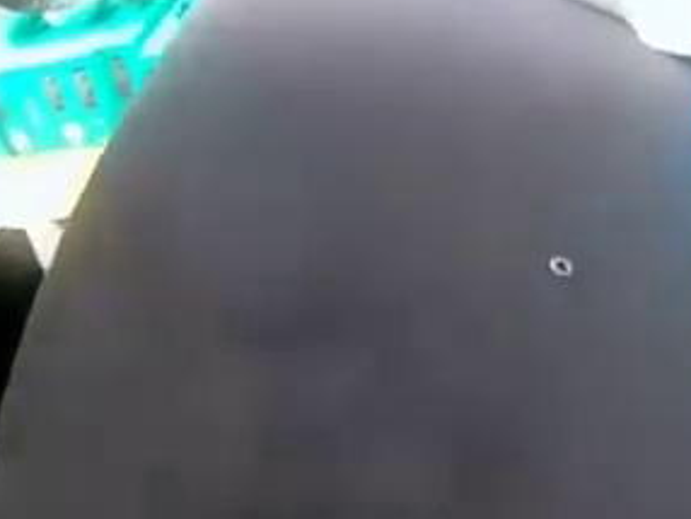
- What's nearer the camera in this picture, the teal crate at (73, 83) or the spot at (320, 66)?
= spot at (320, 66)
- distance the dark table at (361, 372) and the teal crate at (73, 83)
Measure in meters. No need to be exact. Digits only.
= 1.27
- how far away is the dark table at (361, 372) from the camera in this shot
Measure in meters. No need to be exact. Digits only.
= 0.15
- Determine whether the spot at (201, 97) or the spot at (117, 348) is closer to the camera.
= spot at (117, 348)
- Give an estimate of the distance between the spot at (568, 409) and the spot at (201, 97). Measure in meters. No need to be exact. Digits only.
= 0.21
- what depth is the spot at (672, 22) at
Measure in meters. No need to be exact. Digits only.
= 0.28
